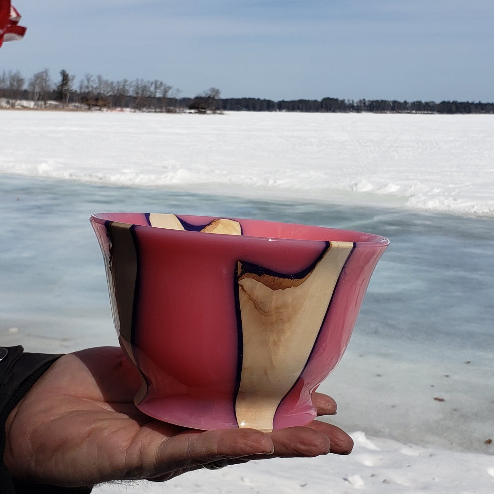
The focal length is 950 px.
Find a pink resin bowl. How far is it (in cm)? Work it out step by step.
Location: (234, 311)
Opposite edges: (112, 304), (355, 321)
Apparent size = sqrt((355 - 112)^2 + (321 - 304)^2) = 244 px
Actual size ≈ 12.2 cm
Depth = focal length * actual size / apparent size = 950 * 12.2 / 244 = 47.5 cm
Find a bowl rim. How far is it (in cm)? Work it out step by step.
Location: (361, 243)
Opposite edges: (89, 218), (388, 240)
Apparent size = sqrt((388 - 89)^2 + (240 - 218)^2) = 300 px
Actual size ≈ 15.9 cm
Depth = focal length * actual size / apparent size = 950 * 15.9 / 300 = 50.4 cm
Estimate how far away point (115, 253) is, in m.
0.49
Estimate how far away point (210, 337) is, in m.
0.47
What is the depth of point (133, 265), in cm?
48.5
